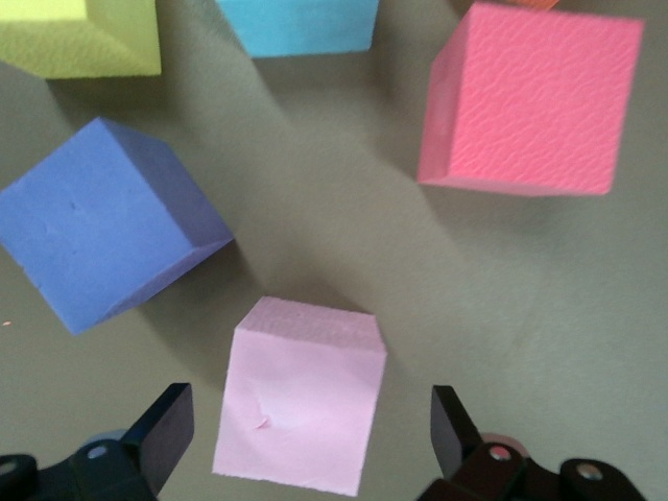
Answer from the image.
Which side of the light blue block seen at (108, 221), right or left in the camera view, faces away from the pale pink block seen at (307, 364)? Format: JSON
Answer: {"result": "left"}
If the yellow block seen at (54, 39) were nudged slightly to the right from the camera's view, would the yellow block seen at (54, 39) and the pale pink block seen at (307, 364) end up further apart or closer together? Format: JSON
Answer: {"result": "closer together"}
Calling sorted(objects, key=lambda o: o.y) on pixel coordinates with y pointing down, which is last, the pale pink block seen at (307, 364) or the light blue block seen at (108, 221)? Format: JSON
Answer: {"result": "the pale pink block"}
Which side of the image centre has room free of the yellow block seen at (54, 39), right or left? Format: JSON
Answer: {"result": "right"}
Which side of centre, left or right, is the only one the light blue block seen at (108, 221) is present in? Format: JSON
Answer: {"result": "left"}
